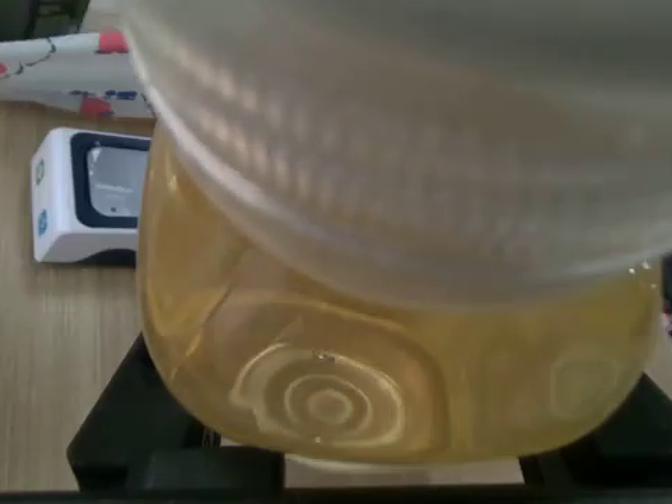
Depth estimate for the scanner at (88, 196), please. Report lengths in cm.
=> 33.0 cm
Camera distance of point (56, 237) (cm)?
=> 30.9 cm
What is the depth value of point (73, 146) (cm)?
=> 33.7 cm
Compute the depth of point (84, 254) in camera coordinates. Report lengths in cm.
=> 32.8 cm
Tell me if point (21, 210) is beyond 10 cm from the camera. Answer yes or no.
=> yes
